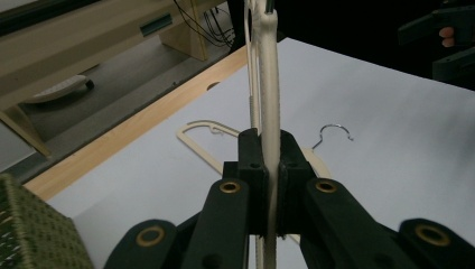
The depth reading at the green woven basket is 238 mm.
